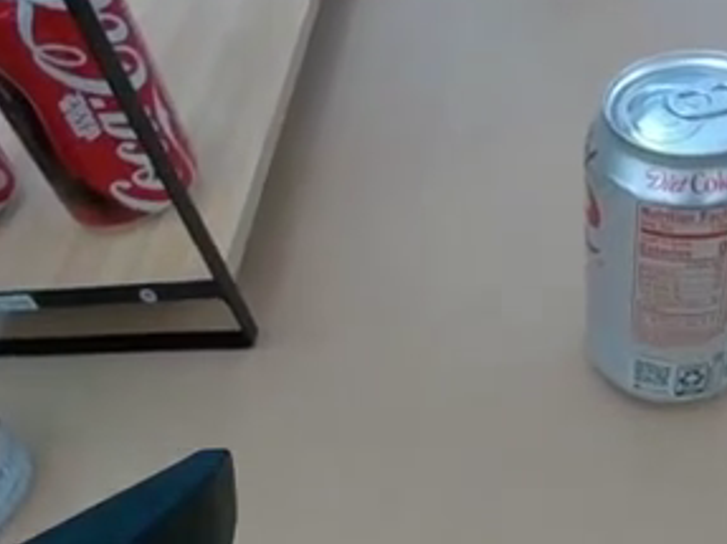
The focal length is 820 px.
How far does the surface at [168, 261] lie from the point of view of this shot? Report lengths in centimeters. 36.9 cm, roughly.
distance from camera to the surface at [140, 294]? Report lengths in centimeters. It's about 36.7 cm away.
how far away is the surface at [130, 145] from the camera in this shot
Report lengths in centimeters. 36.6 cm from the camera.
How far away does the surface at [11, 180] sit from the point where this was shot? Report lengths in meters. 0.422 m.
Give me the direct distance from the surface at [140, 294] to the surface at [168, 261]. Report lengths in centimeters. 1.9 cm or so.
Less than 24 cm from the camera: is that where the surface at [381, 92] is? No.
